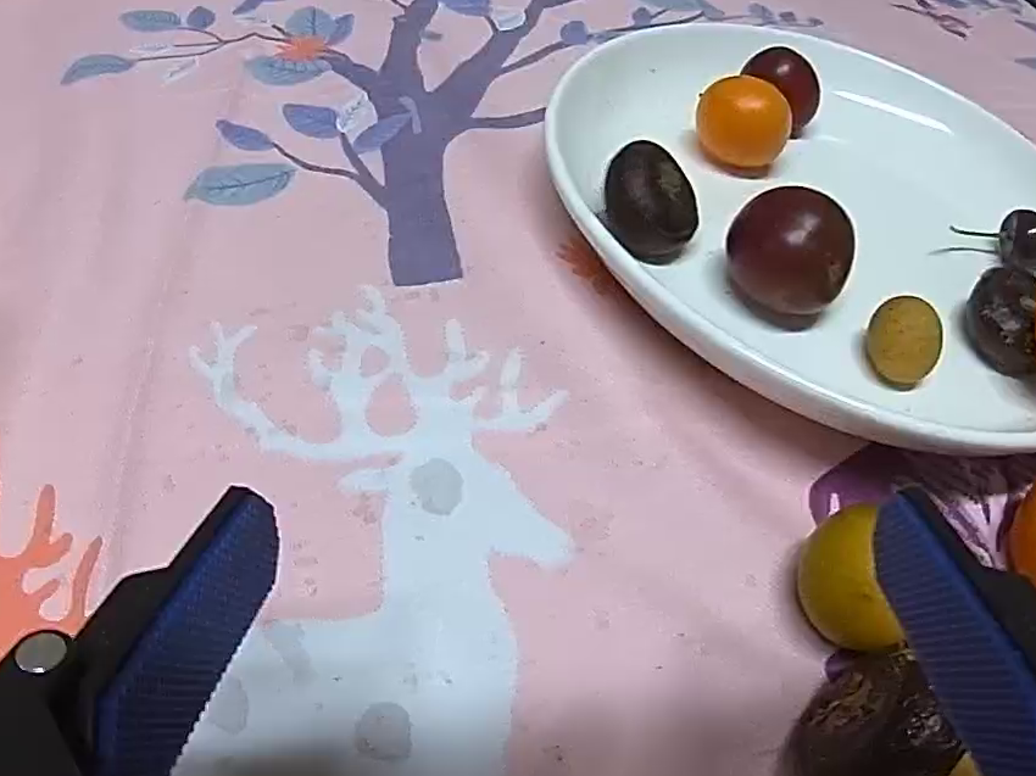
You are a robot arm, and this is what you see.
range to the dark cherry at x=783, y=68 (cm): 31.8
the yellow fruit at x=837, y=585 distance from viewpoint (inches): 6.1
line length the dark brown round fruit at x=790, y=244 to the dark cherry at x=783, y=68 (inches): 5.2
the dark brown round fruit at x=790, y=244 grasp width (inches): 1.6
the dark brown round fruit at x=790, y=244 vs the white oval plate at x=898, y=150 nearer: dark brown round fruit
